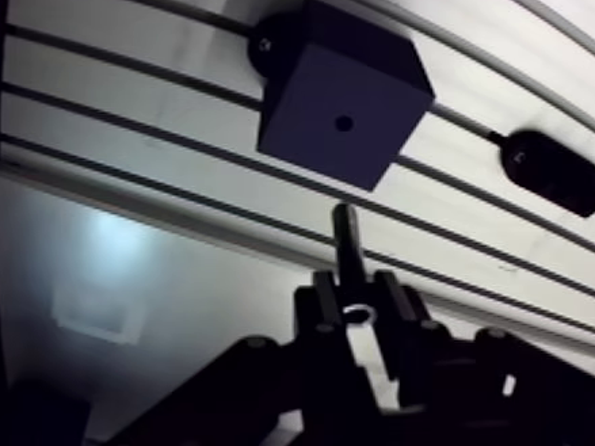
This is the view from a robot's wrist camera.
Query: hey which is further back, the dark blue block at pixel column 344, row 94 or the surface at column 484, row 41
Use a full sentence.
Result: In this photo, of the dark blue block at pixel column 344, row 94 and the surface at column 484, row 41, the more distant one is the surface at column 484, row 41.
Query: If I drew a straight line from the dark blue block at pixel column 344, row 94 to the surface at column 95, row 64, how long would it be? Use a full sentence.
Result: Measured point to point, the dark blue block at pixel column 344, row 94 and the surface at column 95, row 64 are 17.9 centimeters apart.
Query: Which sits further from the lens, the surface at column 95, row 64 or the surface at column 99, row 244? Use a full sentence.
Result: For the surface at column 99, row 244 versus the surface at column 95, row 64, the deeper object is the surface at column 99, row 244.
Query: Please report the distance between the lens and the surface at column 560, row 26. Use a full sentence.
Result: The estimated depth of the surface at column 560, row 26 from the camera is 30.4 centimeters.
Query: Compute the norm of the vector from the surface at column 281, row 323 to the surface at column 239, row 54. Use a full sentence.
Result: The real-world distance between the surface at column 281, row 323 and the surface at column 239, row 54 is approximately 27.8 centimeters.
